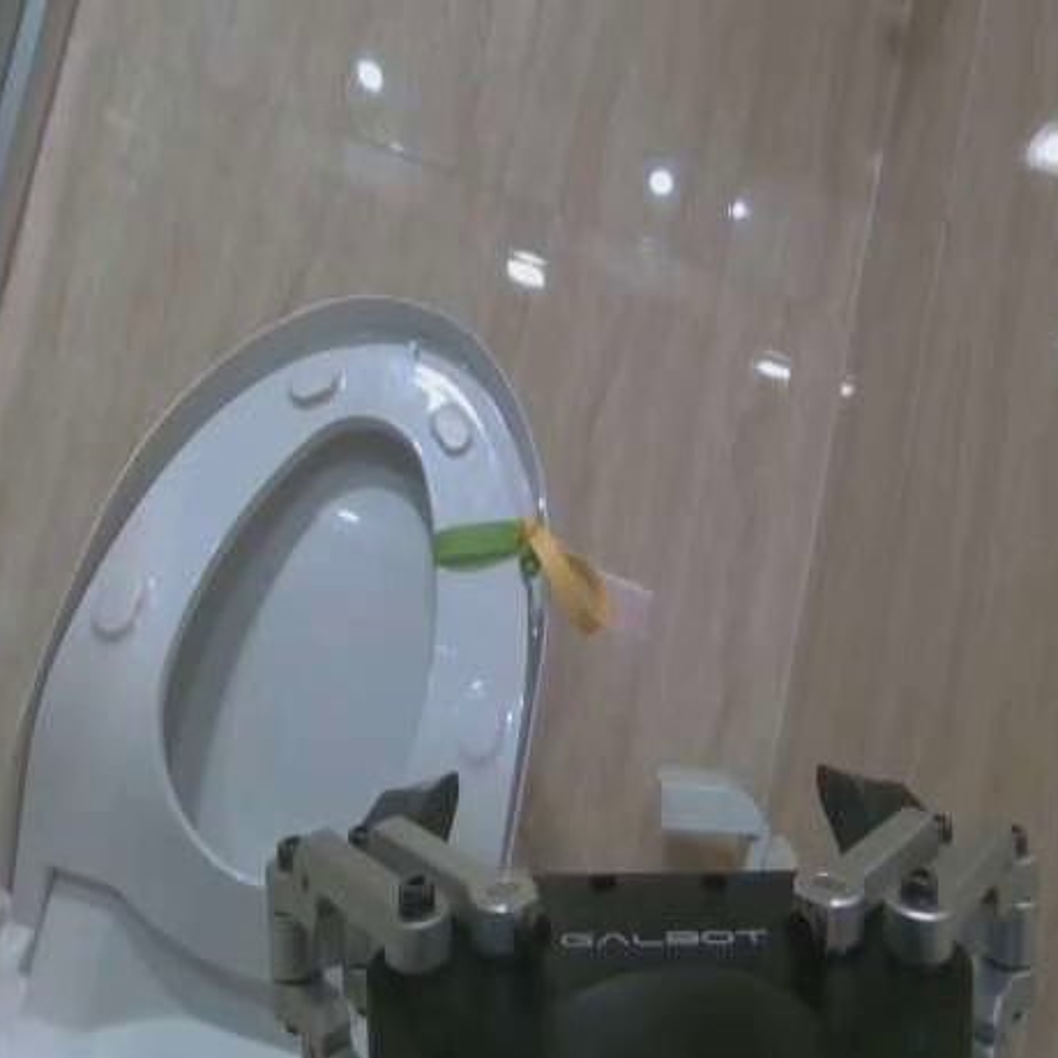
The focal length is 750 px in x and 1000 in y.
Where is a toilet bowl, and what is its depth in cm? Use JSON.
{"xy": [266, 658], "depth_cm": 65.4}
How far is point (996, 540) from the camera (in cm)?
55.2
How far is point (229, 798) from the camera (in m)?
0.629
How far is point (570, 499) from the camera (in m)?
0.974
